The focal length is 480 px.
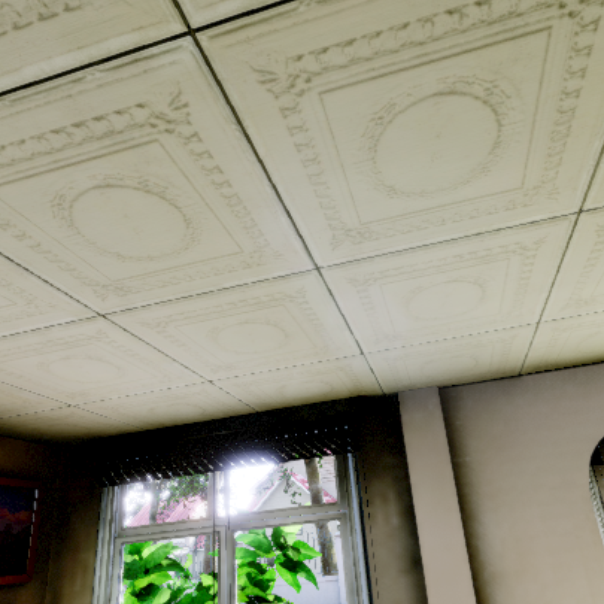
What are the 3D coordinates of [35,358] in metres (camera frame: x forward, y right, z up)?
(2.57, -1.37, -0.31)

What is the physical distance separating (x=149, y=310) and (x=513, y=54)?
168 centimetres

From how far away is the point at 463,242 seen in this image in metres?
1.86

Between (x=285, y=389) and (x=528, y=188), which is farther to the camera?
(x=285, y=389)

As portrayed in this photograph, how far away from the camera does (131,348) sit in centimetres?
253

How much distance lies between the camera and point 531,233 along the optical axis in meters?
1.83

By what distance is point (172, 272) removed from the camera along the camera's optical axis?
194 centimetres

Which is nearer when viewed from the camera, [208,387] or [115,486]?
[208,387]

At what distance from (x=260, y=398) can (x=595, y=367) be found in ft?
7.95

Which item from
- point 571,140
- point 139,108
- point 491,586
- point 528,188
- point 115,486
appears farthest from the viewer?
point 115,486

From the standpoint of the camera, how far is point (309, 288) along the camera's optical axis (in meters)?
2.10

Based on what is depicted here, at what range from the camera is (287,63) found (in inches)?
47.3

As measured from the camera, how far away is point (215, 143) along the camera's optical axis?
4.59ft

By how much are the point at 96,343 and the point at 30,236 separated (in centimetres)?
88

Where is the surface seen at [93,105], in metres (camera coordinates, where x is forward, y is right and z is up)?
(1.28, -0.50, 0.47)

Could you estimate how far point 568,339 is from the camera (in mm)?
2819

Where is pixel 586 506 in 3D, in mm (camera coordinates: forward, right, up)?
(2849, 1873, -1343)

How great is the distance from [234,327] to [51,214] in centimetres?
99

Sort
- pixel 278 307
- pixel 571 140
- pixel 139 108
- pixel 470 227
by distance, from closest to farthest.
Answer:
pixel 139 108
pixel 571 140
pixel 470 227
pixel 278 307

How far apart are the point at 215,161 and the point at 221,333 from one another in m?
1.15

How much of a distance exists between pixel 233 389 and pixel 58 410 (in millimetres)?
1226

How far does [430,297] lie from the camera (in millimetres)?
2240
